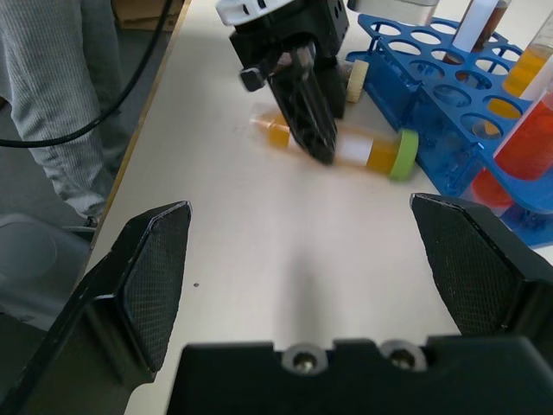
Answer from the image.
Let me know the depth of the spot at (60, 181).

About 80.2 cm

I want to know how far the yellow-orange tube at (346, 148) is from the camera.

About 22.7 cm

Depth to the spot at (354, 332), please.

About 16.7 cm

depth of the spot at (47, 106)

About 68.8 cm

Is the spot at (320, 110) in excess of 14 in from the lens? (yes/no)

No

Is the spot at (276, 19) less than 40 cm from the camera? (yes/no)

Yes

